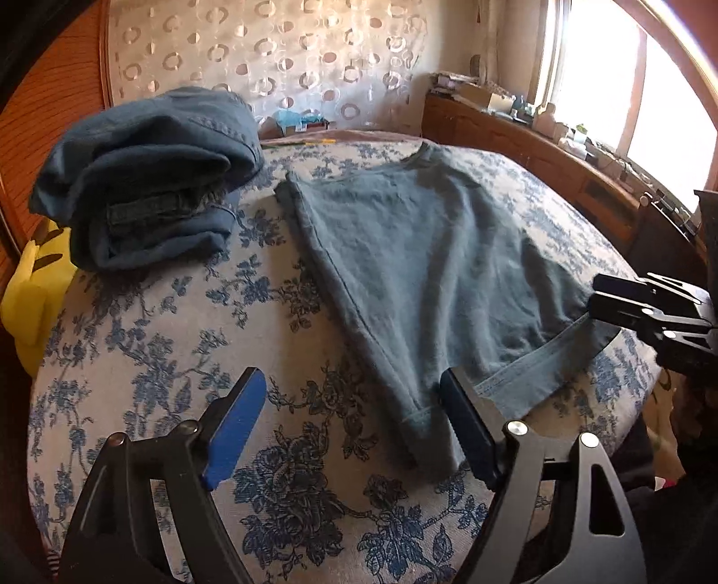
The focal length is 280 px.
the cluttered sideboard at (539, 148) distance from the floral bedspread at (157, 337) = 1711mm
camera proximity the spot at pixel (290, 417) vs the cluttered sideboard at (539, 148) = the spot at pixel (290, 417)
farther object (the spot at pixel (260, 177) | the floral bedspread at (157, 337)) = the spot at pixel (260, 177)
